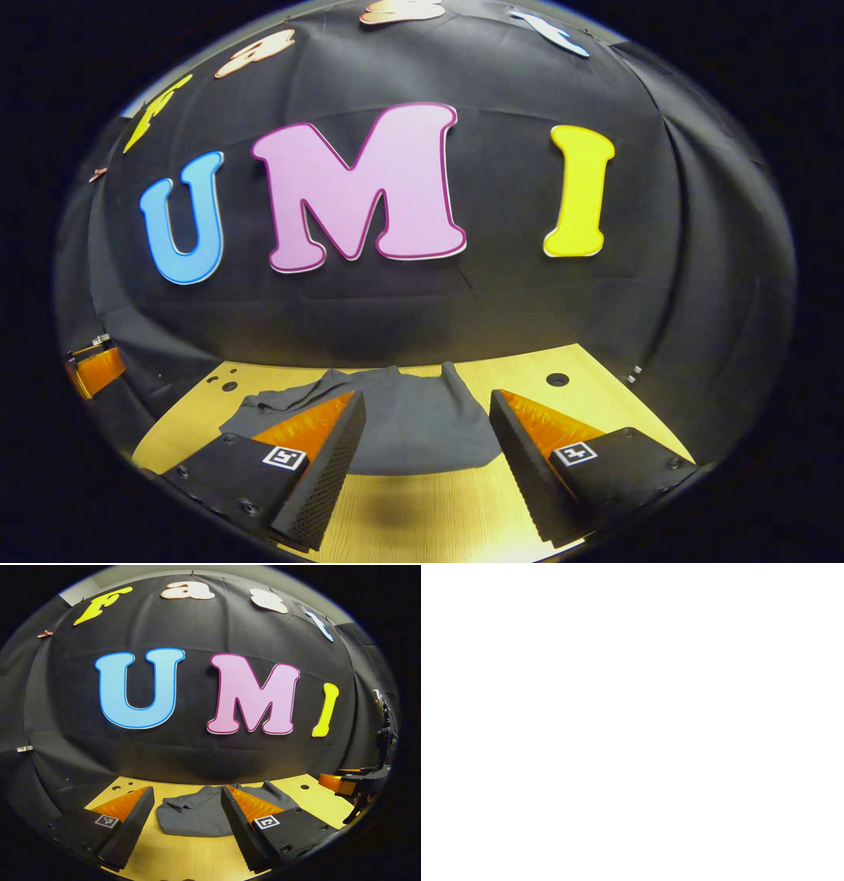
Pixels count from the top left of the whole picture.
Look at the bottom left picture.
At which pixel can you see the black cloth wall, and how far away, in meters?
(189,749), 0.505 meters

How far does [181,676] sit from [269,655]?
1.067 ft

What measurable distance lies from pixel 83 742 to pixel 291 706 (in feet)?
2.971

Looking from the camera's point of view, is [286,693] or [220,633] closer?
[220,633]

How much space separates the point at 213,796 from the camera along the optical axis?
0.500 metres

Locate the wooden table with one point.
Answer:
(180, 859)

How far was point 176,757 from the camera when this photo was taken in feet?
1.698

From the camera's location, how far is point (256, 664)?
42.8cm

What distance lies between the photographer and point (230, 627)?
1.265 feet

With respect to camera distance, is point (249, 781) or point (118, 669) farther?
point (249, 781)

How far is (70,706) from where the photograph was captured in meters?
0.375

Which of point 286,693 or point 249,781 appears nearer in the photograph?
point 286,693

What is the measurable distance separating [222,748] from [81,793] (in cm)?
78.9

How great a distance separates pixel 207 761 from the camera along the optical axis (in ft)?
1.748

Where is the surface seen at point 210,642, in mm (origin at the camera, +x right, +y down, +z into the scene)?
(12, -300, 396)

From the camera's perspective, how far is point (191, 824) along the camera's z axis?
338 mm

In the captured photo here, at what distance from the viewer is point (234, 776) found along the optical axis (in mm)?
577

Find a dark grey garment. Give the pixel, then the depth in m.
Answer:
(193, 817), 0.378 m

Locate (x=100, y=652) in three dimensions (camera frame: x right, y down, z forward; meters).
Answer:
(-0.403, -0.318, 0.347)

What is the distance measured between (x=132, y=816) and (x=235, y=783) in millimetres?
606
